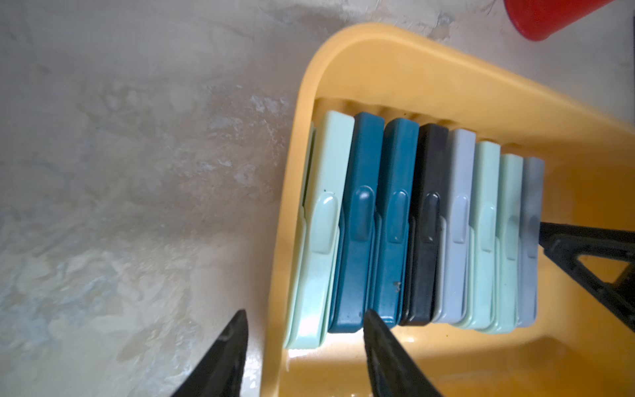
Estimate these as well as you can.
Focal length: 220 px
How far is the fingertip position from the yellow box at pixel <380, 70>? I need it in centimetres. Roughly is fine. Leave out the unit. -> 13
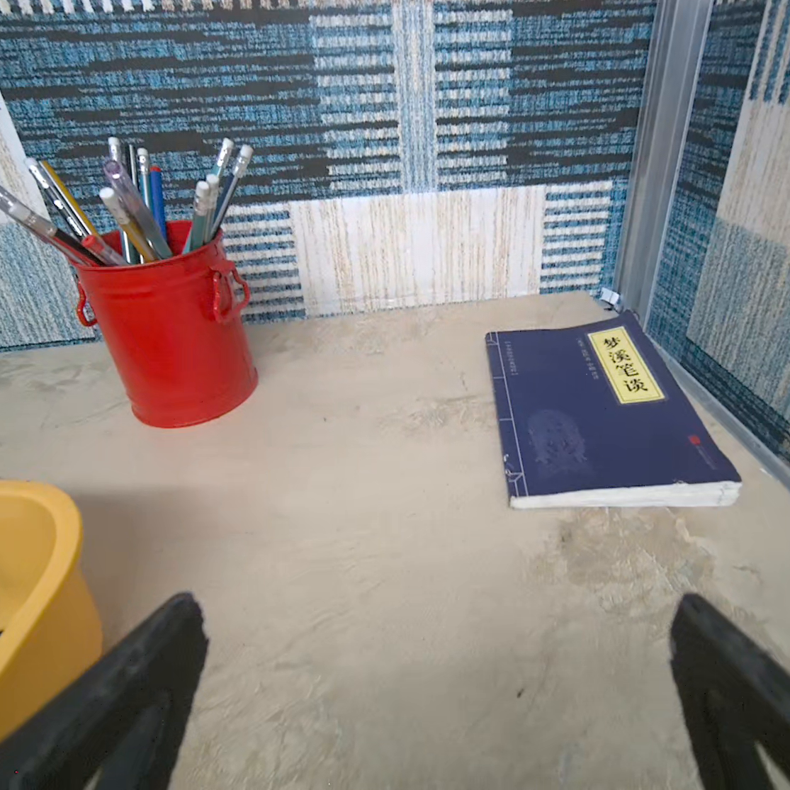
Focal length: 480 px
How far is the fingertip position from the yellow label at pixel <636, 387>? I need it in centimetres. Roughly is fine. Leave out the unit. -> 29
